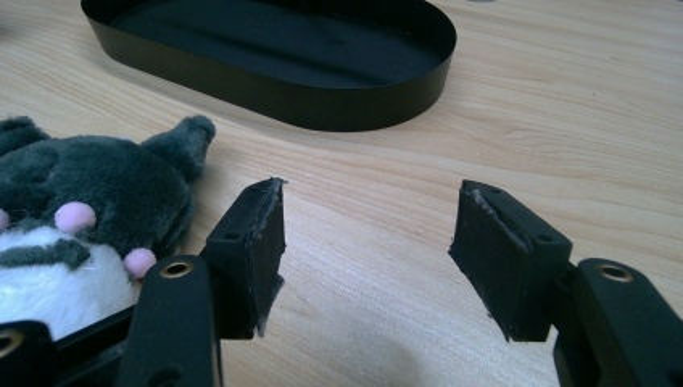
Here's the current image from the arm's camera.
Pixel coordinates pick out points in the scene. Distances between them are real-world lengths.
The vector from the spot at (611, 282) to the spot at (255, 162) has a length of 6 inches.
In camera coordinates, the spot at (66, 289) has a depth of 4 inches.
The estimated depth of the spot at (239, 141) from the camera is 8 inches.
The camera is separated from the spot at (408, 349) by 5 inches.
